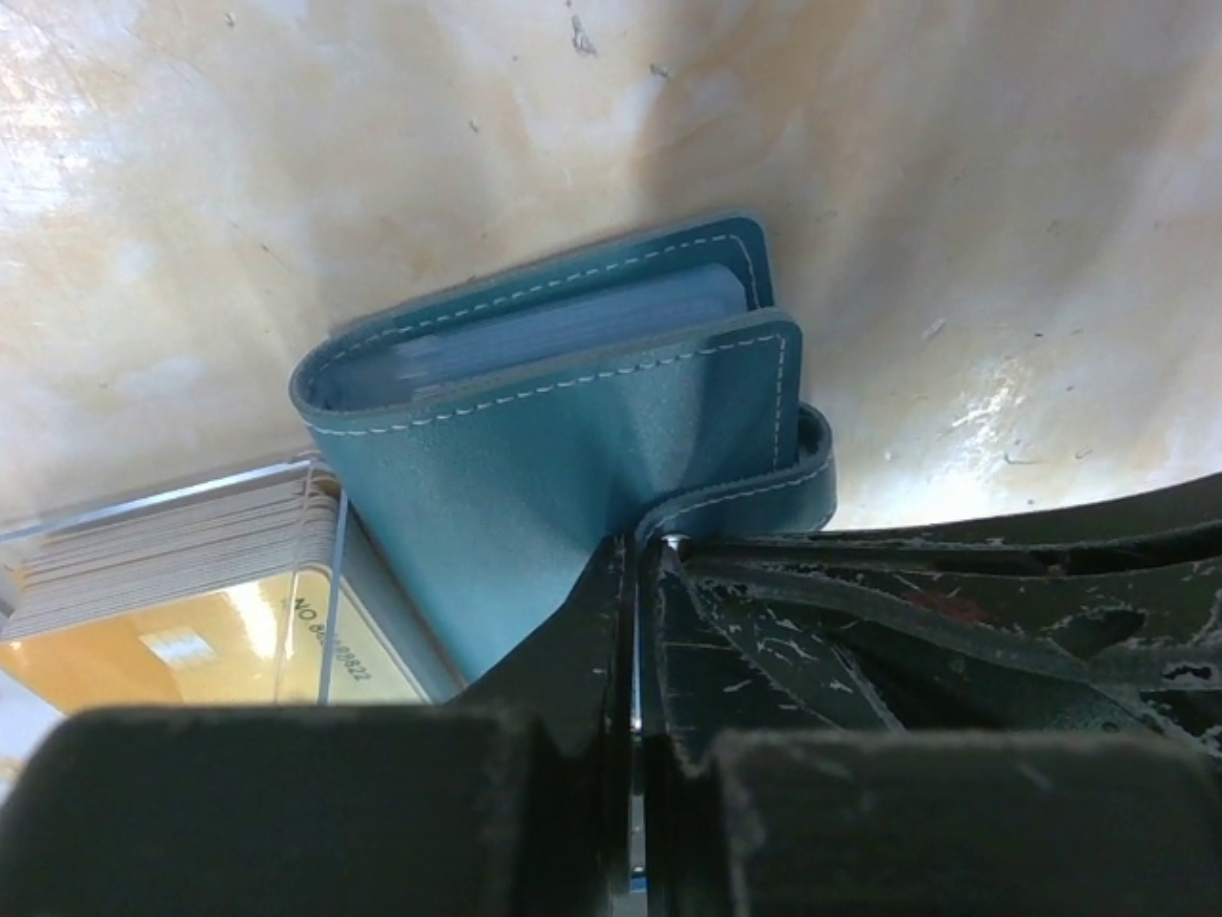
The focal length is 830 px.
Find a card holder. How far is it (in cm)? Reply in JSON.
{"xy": [646, 434], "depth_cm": 13.0}
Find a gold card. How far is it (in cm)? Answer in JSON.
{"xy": [218, 648], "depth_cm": 13.6}
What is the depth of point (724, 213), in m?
0.124
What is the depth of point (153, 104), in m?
0.102
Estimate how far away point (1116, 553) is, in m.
0.097
